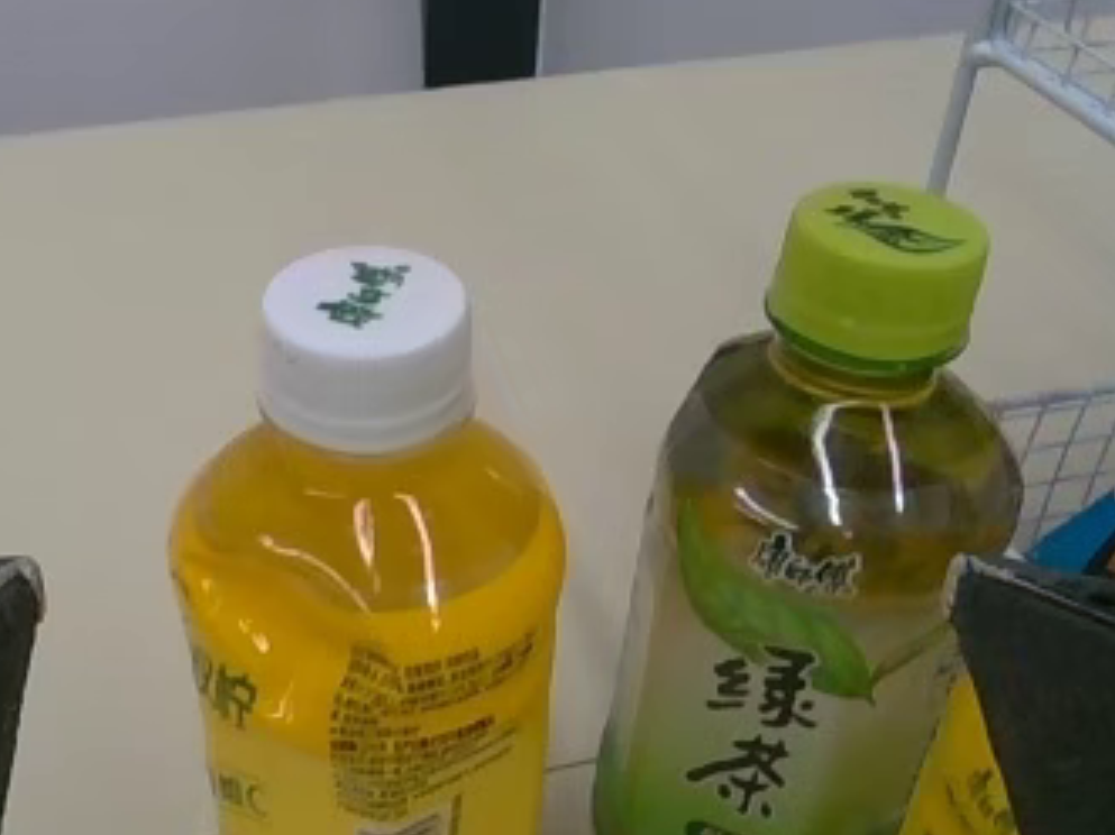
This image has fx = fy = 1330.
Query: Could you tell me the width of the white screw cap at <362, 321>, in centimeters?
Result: 2.8 cm
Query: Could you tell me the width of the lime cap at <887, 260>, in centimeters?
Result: 2.8 cm
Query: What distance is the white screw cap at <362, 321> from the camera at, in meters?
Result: 0.181 m
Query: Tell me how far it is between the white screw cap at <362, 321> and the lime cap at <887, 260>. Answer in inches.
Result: 3.1 in
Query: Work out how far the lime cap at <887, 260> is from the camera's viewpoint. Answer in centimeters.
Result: 19.2 cm
